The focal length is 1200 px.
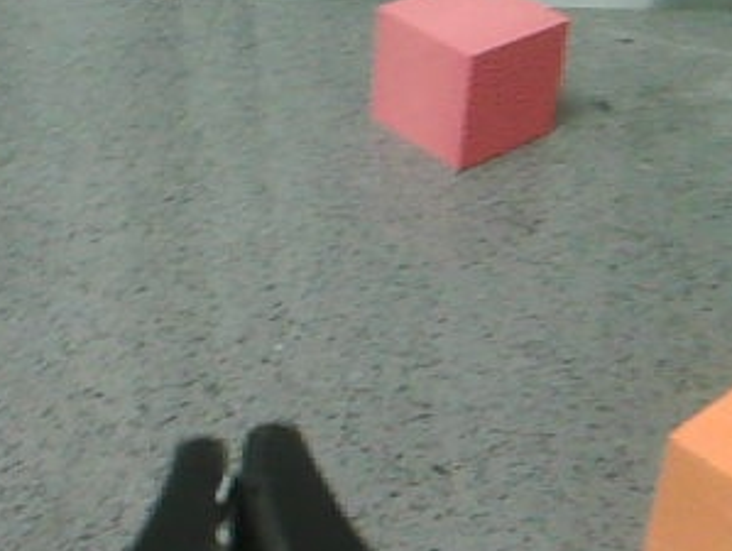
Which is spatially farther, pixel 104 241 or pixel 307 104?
pixel 307 104

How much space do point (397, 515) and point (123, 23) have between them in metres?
0.37

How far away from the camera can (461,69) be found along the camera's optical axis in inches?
20.50

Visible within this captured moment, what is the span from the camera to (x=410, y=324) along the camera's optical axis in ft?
1.53

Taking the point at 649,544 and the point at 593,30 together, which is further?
the point at 593,30

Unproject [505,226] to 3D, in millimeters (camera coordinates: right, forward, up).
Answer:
(58, 519, 21)

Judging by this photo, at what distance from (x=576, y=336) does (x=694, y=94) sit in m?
0.20

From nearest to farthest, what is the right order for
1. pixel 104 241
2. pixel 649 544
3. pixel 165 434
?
pixel 649 544 < pixel 165 434 < pixel 104 241

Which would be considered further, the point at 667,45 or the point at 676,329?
the point at 667,45

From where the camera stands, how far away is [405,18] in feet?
1.77

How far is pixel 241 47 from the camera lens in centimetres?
63.8

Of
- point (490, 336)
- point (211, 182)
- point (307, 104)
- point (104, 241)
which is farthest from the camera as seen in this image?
point (307, 104)

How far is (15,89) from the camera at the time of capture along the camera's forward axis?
59.3cm

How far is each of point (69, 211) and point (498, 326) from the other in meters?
0.19

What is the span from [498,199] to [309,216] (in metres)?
0.08

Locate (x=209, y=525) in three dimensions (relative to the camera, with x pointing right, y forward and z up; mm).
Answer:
(-12, 94, -19)

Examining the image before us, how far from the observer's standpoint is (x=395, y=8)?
0.55 m

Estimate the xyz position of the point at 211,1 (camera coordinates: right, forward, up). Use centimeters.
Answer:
(-8.8, 68.2, 15.8)

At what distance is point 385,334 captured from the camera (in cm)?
46.0

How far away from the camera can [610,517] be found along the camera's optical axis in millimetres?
397

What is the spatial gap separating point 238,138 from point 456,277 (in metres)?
0.14

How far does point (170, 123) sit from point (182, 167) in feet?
0.13

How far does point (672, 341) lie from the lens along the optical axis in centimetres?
46.6
